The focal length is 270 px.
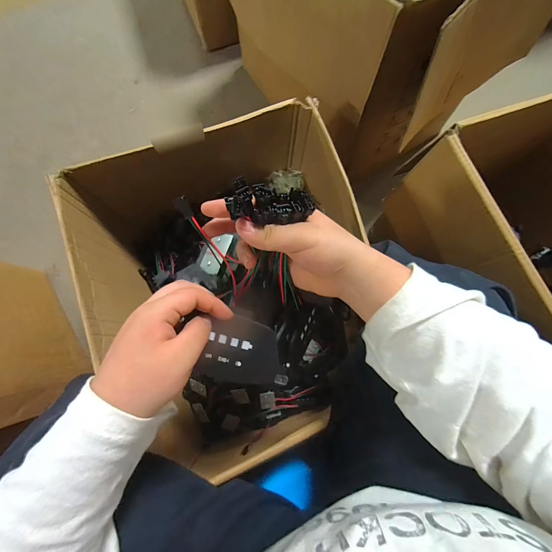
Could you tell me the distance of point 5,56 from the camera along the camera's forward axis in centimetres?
91.5

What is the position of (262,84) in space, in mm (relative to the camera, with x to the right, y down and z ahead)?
(-38, -541, 760)

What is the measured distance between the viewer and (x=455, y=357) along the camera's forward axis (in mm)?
218

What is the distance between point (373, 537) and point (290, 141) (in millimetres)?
605

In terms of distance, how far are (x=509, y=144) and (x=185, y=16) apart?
42.94 inches

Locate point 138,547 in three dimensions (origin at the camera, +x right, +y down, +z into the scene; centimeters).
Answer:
(-12.7, 25.0, 24.8)

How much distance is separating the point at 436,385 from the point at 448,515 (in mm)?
94

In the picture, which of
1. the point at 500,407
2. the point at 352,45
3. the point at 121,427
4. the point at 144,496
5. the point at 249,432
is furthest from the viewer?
the point at 249,432

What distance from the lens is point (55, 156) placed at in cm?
84.2

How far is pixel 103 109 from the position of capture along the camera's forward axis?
89.5 centimetres

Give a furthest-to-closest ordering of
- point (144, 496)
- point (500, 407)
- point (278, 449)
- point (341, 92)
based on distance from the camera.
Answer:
point (341, 92) → point (278, 449) → point (144, 496) → point (500, 407)

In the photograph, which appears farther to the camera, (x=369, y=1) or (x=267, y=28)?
(x=267, y=28)

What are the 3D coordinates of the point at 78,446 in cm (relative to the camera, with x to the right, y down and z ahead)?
(-12.4, 10.7, 16.9)

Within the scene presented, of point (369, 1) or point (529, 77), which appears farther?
point (529, 77)

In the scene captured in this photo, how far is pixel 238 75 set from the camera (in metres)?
0.863

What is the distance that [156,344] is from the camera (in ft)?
0.620

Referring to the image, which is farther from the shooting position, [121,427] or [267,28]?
[267,28]

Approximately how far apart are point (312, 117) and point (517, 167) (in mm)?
628

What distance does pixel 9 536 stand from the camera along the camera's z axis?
0.505 feet

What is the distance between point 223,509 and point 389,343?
0.913ft

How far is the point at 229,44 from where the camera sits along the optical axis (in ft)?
2.940

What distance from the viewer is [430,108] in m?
0.530

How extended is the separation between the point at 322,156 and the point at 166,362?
48.3 cm
